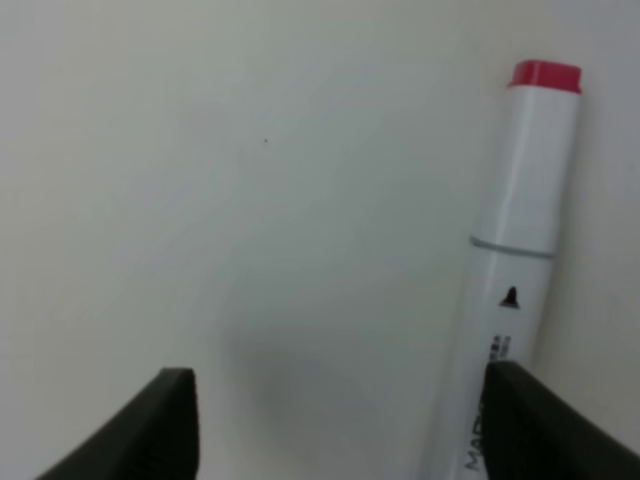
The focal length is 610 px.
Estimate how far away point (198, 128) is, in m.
0.139
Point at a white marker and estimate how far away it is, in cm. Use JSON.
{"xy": [514, 239], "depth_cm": 12.5}
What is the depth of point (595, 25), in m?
0.131
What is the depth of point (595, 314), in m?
0.141
